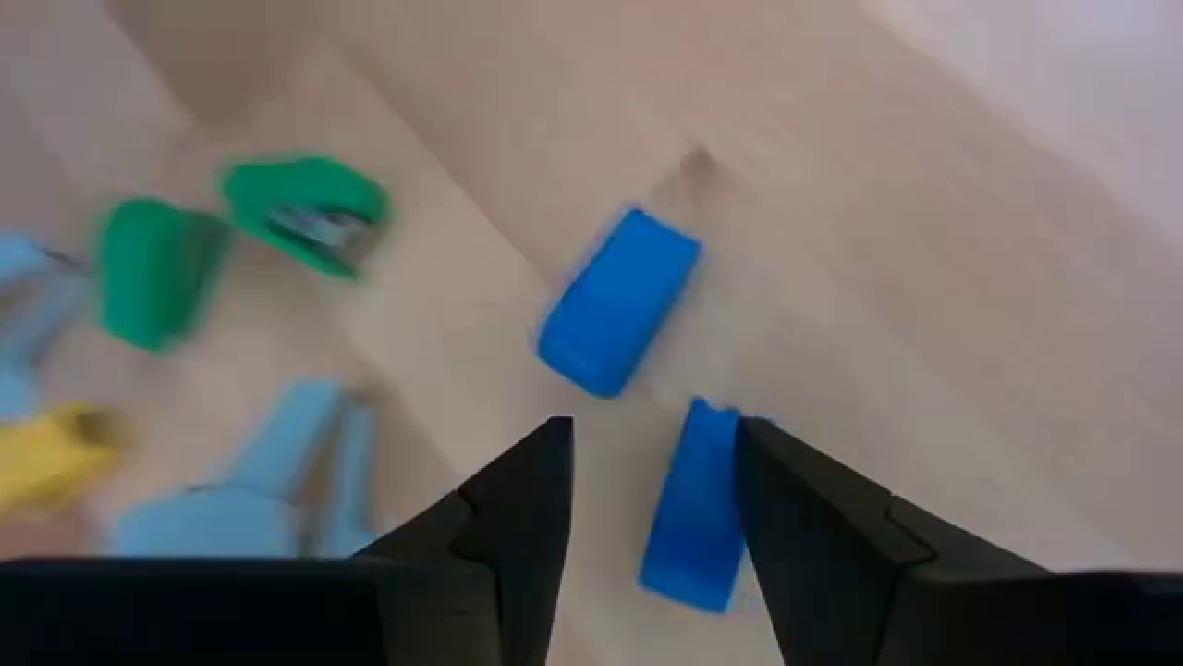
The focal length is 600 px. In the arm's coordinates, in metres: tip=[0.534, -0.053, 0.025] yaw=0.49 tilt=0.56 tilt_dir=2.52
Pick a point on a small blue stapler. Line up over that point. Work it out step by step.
Small blue stapler: pixel (688, 509)
Going straight down, the gripper lands at: (672, 440)
Error right in the picture ≈ 0.005 m
Error up in the picture ≈ -0.013 m
Picture right, in the arm's axes = (cos(yaw), sin(yaw)) = (cos(0.49), sin(0.49)) = (0.882, 0.471)
Picture up, in the arm's axes = (-sin(yaw), cos(yaw)) = (-0.471, 0.882)
Move = error right × picture right + error up × picture up = 0.005 × (0.882, 0.471) + (-0.013) × (-0.471, 0.882) = (0.011, -0.009) m
New position = tip + move = (0.534, -0.053) + (0.011, -0.009) = (0.545, -0.062) m
Distance to move = √(0.011² + (-0.009)²) = 0.014 m
Already lined up (within 0.02 m)? 0.014 < 0.02, so yes
